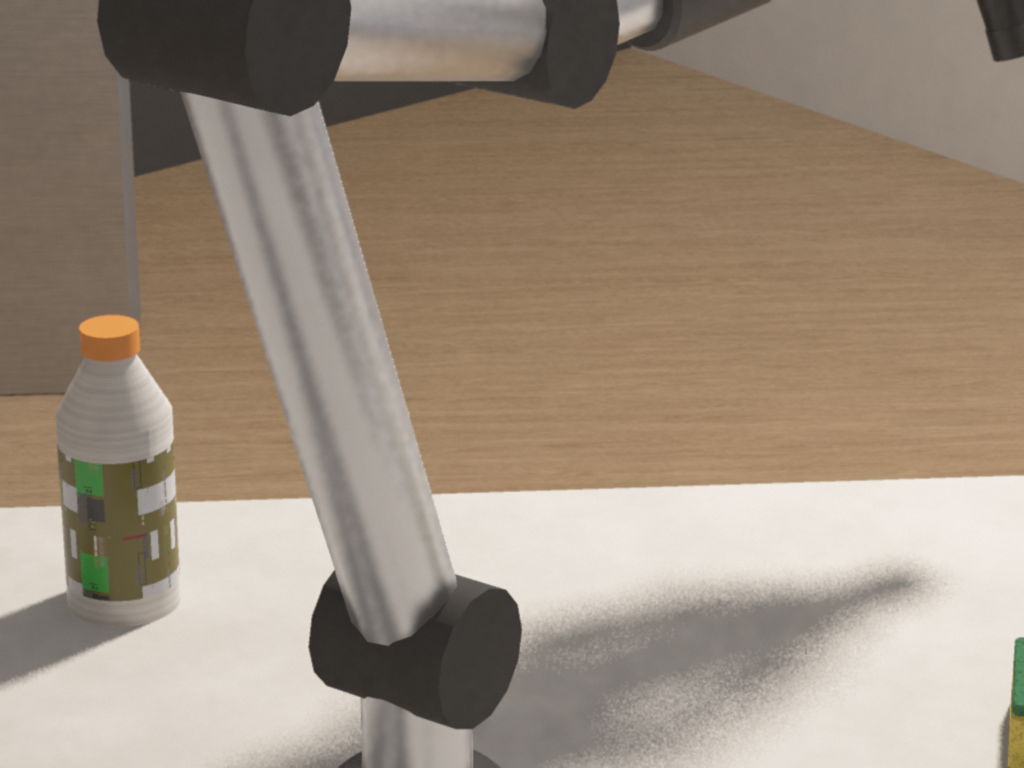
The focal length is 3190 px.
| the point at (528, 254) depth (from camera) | 4.4 m |
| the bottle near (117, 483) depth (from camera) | 1.6 m |
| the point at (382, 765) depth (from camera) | 1.4 m |
